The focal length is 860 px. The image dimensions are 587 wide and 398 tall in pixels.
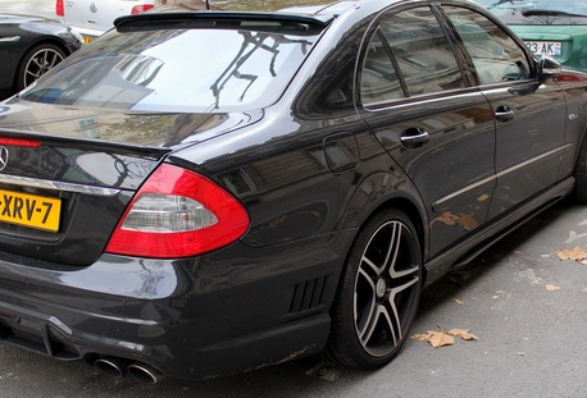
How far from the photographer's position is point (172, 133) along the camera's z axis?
10.2 feet

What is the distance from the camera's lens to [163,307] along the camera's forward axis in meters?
2.86

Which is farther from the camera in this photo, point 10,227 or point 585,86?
point 585,86

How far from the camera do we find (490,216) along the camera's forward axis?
480 cm

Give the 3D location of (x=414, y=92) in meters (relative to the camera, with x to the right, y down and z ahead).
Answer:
(0.58, -0.51, 4.11)

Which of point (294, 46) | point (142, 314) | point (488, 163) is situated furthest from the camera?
point (488, 163)

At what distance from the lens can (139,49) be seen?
13.0 ft

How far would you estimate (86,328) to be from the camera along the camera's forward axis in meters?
2.96

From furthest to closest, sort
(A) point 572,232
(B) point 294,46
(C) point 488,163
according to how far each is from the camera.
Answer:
(A) point 572,232, (C) point 488,163, (B) point 294,46

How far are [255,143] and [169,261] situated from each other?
1.86 ft

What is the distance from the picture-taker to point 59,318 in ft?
9.85

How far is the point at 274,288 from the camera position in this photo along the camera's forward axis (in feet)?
10.3

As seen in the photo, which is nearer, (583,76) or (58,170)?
(58,170)

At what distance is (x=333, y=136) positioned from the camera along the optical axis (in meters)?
3.46

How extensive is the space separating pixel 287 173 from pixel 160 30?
1276 mm

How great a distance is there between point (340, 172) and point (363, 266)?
48 cm

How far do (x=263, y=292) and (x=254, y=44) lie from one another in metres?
1.20

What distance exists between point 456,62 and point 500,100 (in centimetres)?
40

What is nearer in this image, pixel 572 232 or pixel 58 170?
pixel 58 170

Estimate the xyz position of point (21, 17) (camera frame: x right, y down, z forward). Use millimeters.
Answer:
(-3046, -2037, 9437)

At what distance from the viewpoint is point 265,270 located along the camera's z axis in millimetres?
3098

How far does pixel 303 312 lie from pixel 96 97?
1.31 metres

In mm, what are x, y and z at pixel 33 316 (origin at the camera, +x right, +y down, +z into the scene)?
(-937, 426, 3054)
